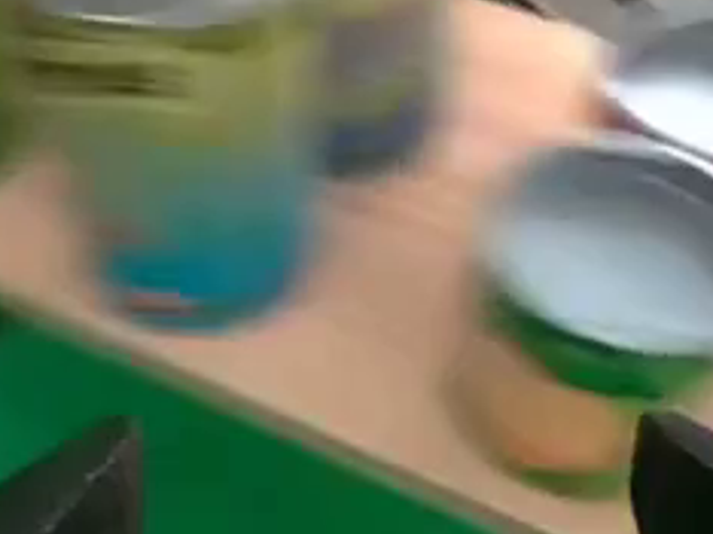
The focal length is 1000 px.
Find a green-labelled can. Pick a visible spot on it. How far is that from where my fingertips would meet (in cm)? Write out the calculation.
Where the fingertips would meet: at (424, 480), depth ≈ 10.9 cm
Green-labelled can: at (635, 245), depth ≈ 21.9 cm
Forward = object depth - fingertip depth = 21.9 - 10.9 = 11.0 cm
Right of the fingertips ≈ 5.7 cm
Down from the fingertips ≈ -3.3 cm
Total distance = √(forward² + right² + down²) = √(11.0² + 5.7² + (-3.3)²) = 12.8 cm
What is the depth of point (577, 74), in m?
0.348
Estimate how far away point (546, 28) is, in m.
0.367
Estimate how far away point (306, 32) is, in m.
0.234
